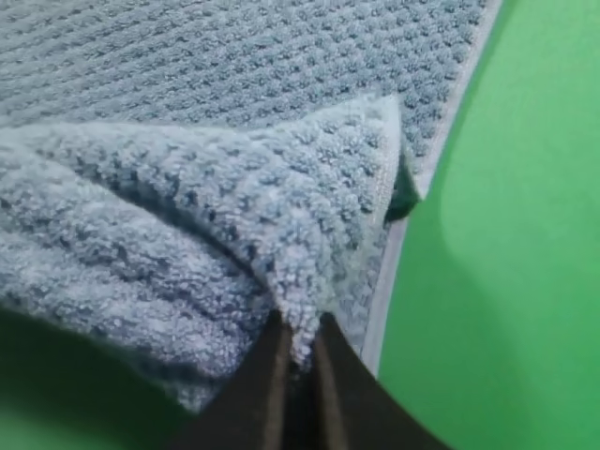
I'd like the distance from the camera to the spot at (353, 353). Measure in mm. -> 97 millimeters
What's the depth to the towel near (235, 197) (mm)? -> 136 millimeters
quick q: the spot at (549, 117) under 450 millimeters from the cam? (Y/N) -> Y
